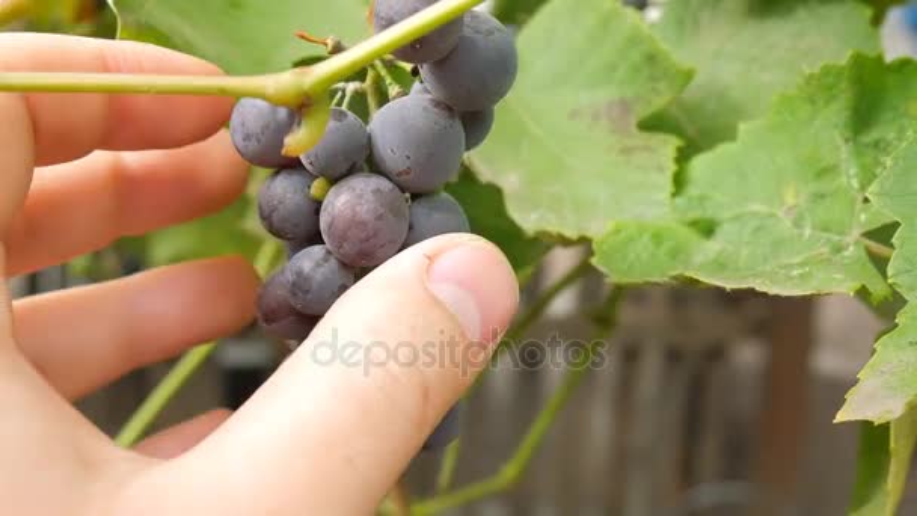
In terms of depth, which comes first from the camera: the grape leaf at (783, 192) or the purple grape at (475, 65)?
The purple grape
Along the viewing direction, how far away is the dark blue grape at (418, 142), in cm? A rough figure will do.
Approximately 27 cm
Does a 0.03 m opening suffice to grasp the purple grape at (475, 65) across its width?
Yes
